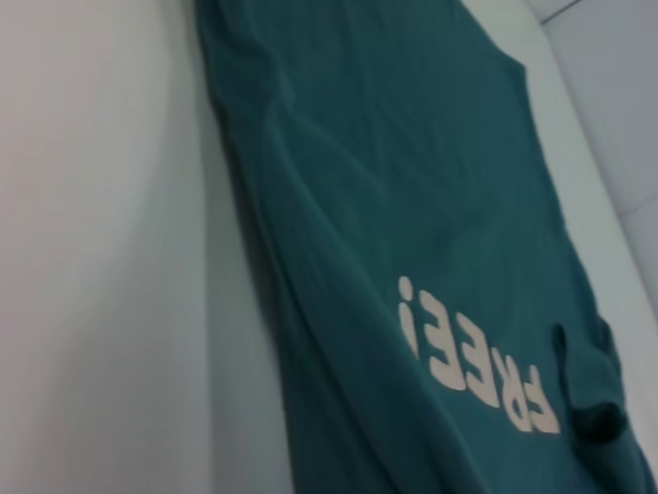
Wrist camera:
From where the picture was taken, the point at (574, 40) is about 116.4 cm away.
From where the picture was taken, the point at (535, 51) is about 105.6 cm away.
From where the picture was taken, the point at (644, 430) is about 65.0 cm away.
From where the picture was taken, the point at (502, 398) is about 42.5 cm away.
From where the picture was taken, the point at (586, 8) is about 116.3 cm away.
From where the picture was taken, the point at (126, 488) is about 20.3 cm away.
